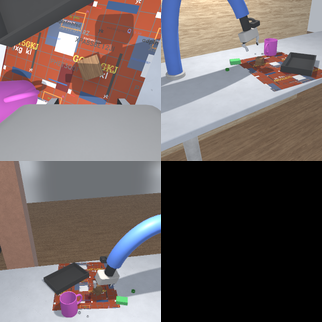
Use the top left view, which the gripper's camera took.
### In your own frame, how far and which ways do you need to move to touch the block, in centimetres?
0.4 to the right, 3.5 up and 5.6 forward

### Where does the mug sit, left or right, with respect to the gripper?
left

